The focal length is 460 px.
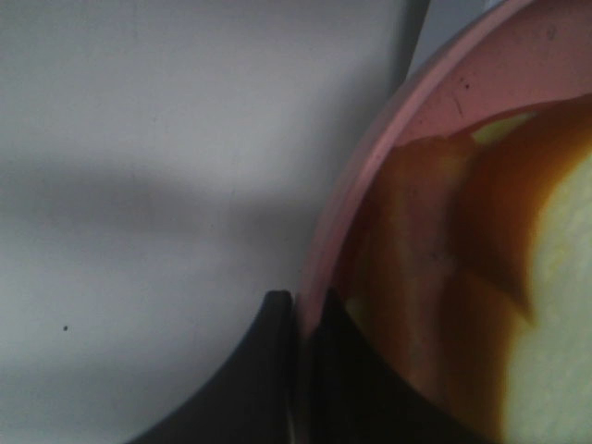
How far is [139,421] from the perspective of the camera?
171mm

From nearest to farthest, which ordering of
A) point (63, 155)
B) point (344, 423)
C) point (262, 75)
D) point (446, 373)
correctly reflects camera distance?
point (344, 423), point (446, 373), point (63, 155), point (262, 75)

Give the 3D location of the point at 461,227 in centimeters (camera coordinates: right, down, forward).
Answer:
(4.2, 0.6, 11.8)

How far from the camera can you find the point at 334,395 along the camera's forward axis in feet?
0.237

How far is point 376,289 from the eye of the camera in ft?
0.383

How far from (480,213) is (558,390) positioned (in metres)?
0.046

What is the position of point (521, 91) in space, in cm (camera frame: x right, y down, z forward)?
(6.1, -3.1, 12.7)

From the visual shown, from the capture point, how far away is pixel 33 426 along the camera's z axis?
0.510ft

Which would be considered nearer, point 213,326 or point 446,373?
point 446,373

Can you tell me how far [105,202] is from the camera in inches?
5.89

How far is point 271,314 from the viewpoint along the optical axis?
10.0 centimetres

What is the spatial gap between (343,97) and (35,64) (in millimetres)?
103

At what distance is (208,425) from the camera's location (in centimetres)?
6.3

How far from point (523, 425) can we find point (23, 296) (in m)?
0.145

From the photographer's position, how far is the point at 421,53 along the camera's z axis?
0.577ft

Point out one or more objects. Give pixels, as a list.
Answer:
- plate (370, 166)
